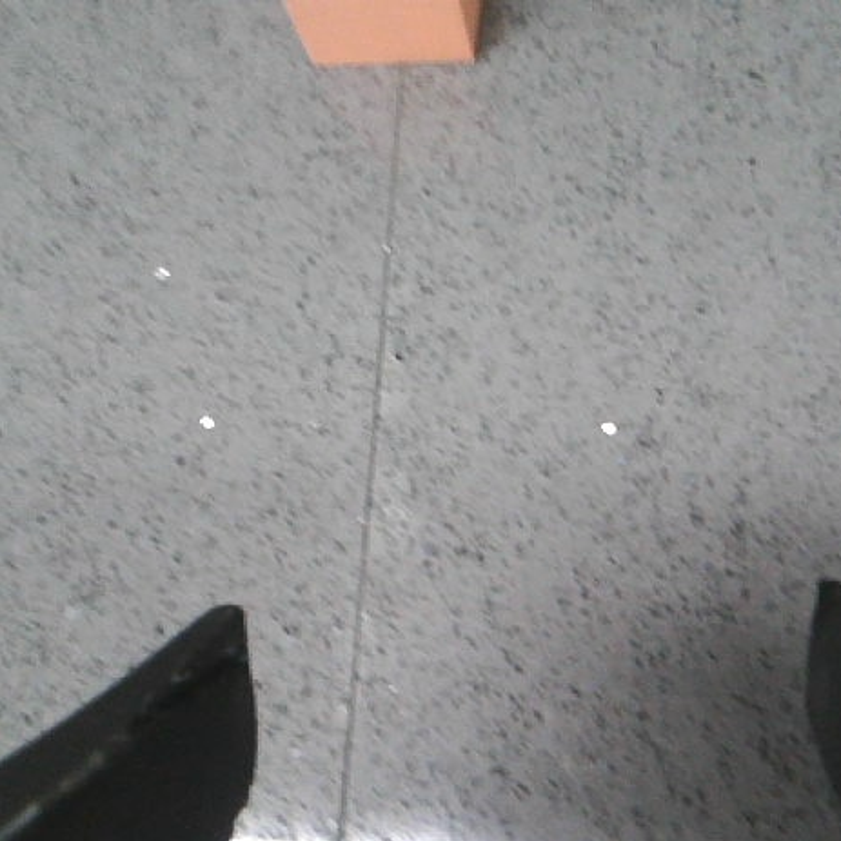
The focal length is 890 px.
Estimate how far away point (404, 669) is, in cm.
25.4
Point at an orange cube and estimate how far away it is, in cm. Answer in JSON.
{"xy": [344, 31], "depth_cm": 31.5}
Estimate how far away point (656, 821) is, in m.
0.233
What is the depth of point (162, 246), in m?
0.314
